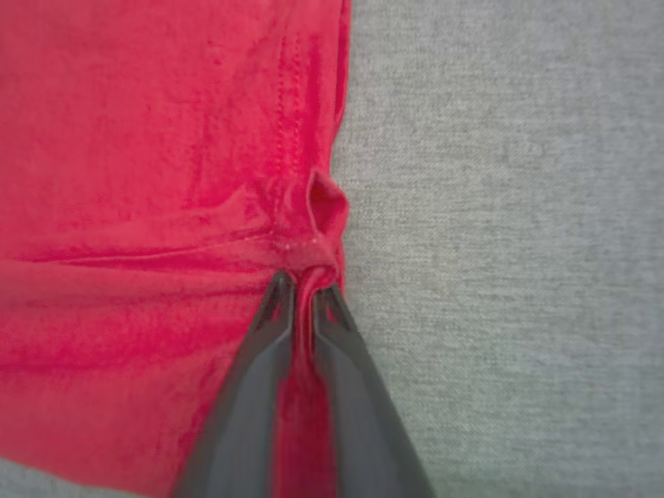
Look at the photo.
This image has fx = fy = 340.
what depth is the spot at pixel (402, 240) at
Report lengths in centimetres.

10.2 centimetres.

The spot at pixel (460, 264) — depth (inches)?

Maybe 4.0 inches.

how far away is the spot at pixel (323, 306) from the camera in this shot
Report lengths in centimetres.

It's about 8.8 centimetres away.

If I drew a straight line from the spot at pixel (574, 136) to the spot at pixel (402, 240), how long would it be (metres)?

Best guess: 0.060 metres.

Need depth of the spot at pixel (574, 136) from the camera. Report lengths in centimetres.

It's about 10.7 centimetres away.

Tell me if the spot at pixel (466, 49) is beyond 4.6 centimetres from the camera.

Yes.

